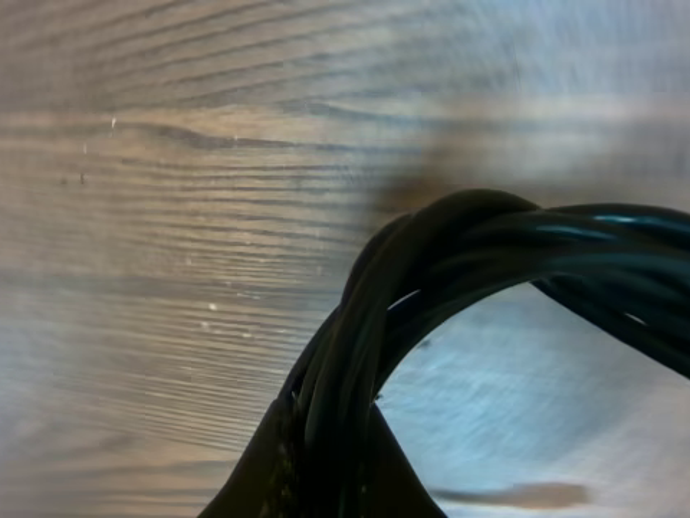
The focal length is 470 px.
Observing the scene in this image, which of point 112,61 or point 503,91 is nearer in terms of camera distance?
point 503,91

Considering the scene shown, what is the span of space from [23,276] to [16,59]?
10.3 cm

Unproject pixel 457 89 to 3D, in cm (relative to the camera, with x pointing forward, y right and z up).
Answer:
(15.8, 3.8, 5.7)

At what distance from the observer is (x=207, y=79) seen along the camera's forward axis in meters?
0.177

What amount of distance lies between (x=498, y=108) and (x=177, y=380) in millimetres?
186

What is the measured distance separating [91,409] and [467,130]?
0.773 ft

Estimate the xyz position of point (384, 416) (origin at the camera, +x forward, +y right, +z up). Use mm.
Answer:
(205, 17, -69)

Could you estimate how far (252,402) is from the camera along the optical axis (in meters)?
0.220

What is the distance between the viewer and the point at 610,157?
6.07 inches

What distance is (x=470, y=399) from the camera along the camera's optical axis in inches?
7.59

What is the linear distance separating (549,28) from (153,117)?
0.485ft

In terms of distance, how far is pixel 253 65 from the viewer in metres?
0.171

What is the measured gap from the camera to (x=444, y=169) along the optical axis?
167 mm

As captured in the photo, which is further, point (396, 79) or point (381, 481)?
point (396, 79)

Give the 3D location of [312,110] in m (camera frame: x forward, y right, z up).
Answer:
(0.171, -0.012, 0.055)

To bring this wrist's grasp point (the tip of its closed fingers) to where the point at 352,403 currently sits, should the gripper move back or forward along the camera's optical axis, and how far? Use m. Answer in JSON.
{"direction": "back", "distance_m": 0.026}

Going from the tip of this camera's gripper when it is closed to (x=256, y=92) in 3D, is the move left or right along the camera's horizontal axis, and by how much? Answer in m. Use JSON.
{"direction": "left", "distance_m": 0.029}

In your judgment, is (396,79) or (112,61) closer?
(396,79)

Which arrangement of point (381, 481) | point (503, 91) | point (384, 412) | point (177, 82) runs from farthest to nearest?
point (384, 412) > point (177, 82) > point (503, 91) > point (381, 481)

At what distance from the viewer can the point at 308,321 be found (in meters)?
0.198

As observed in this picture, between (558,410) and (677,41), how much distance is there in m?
0.133

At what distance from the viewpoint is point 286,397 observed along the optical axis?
9.2 cm

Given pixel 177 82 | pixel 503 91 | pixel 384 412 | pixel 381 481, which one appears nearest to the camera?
pixel 381 481

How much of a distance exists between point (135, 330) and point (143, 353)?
0.013 m

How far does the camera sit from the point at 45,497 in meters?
0.281

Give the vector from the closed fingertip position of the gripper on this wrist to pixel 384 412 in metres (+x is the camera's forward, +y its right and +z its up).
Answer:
(0.109, 0.021, -0.033)

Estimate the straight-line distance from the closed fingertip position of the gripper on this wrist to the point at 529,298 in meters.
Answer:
0.109
